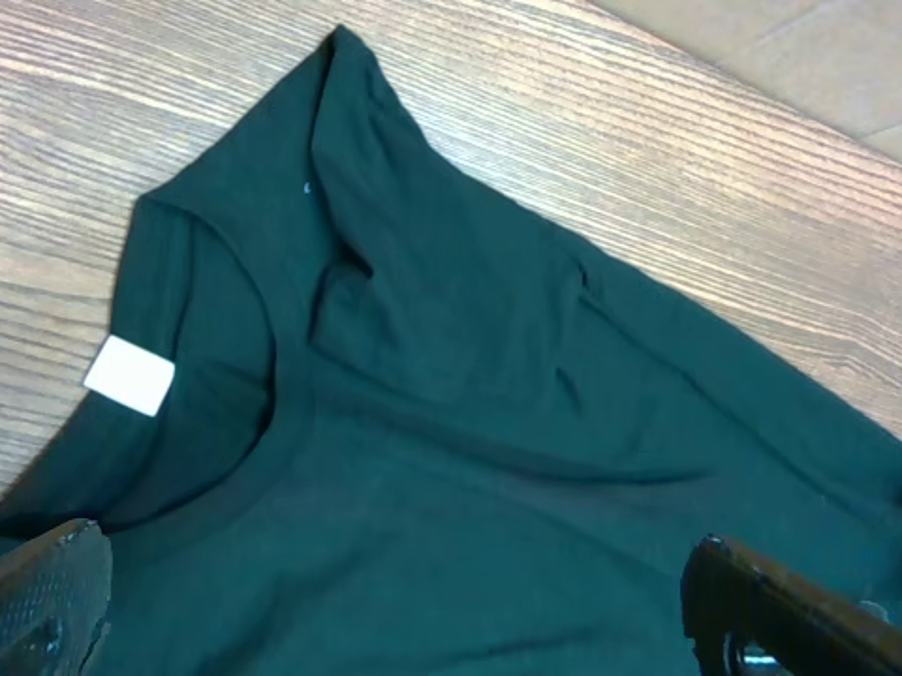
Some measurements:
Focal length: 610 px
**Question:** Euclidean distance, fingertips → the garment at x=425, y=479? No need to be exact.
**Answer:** 25 cm

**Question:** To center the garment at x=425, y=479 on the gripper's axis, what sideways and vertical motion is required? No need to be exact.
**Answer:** right 1 cm, down 15 cm

